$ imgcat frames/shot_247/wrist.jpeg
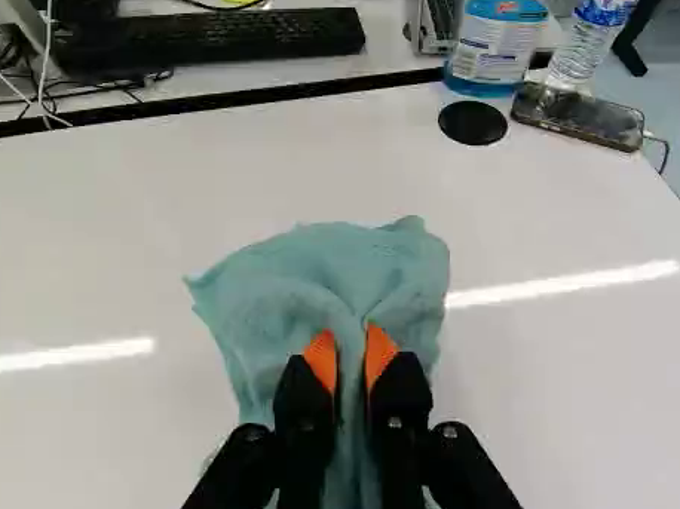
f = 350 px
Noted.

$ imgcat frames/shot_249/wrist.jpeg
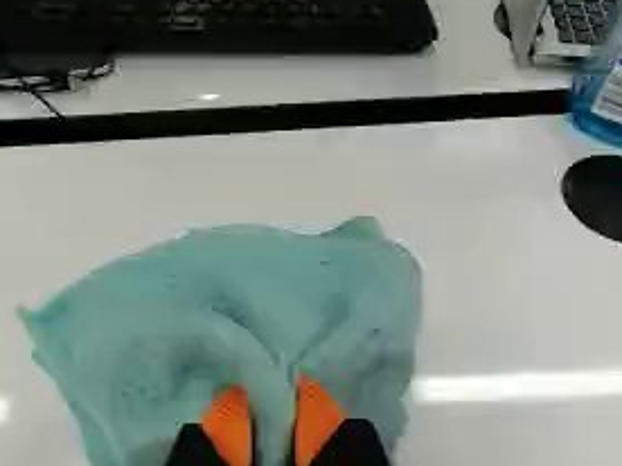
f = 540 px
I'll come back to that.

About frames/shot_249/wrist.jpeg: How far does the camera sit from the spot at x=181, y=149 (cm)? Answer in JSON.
{"value_cm": 44.5}

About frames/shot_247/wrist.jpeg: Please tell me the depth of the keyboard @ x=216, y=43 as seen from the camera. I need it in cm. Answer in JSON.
{"value_cm": 54.2}

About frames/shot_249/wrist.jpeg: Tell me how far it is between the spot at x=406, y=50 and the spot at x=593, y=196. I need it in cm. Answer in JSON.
{"value_cm": 20.8}

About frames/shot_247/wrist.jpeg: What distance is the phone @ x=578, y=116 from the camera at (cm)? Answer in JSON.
{"value_cm": 46.6}

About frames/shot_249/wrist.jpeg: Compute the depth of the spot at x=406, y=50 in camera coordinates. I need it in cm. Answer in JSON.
{"value_cm": 52.3}

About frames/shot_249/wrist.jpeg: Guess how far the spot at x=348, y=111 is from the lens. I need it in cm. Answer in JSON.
{"value_cm": 49.0}

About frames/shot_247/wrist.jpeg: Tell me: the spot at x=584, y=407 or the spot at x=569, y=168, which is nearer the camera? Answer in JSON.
{"value": "spot at x=584, y=407"}

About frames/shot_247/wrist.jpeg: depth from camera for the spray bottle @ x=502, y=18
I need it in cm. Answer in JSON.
{"value_cm": 42.7}

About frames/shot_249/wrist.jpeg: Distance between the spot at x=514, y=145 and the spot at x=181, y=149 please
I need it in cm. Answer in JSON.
{"value_cm": 27.2}

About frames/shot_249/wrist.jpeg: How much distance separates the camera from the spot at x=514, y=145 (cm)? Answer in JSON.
{"value_cm": 46.9}

